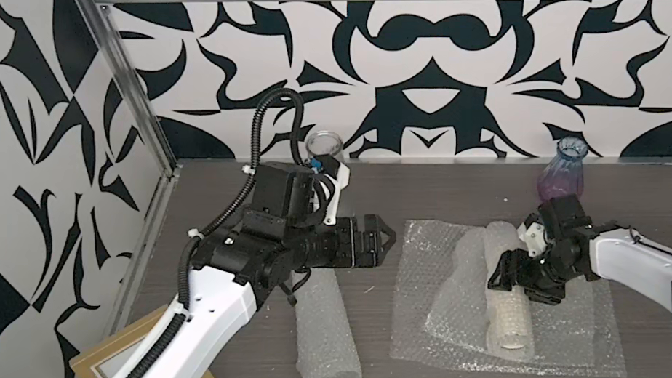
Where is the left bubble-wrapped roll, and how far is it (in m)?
(325, 342), 0.862 m
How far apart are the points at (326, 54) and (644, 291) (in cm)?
72.5
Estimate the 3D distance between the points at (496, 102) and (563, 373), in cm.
55.6
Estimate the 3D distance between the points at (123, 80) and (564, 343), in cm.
96.0
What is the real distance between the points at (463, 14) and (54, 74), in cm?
69.7
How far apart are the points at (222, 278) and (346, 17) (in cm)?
64.3
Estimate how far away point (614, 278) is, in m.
0.700
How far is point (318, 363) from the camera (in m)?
0.847
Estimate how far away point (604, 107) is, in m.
1.179
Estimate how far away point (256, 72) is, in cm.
109.0
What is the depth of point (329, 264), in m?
0.704
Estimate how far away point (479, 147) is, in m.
1.241
